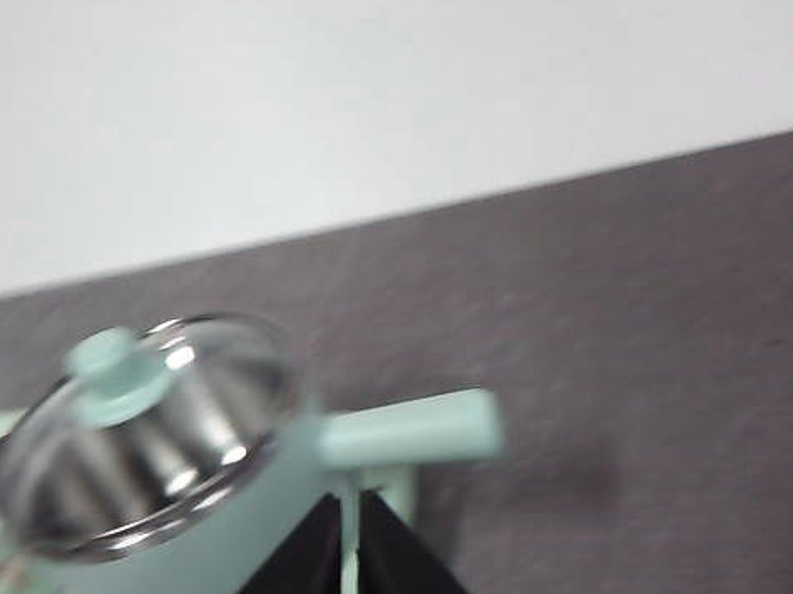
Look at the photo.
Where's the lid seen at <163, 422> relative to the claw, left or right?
The answer is left.
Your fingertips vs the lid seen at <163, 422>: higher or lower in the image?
In the image, the fingertips appear lower than the lid seen at <163, 422>.
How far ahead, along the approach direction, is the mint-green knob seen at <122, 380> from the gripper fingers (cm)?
Approx. 20.5cm.
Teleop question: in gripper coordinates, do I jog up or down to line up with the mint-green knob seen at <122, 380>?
Shift down.
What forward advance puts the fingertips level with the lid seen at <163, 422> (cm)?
19.8cm ahead.
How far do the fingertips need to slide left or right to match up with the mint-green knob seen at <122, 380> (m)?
I'd say 0.101m to the left.
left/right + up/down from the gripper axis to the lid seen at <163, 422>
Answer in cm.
You'd move 8.3cm to the left and 8.6cm down.
